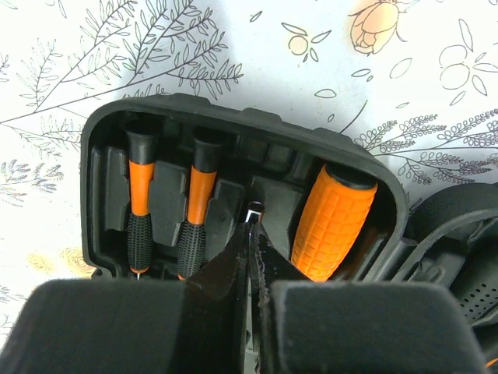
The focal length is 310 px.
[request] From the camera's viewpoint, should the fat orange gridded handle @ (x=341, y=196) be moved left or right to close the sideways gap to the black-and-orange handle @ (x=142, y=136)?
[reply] Left.
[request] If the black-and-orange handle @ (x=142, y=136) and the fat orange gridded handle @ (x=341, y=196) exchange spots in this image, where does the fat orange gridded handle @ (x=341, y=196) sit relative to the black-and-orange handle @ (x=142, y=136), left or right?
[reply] Left.
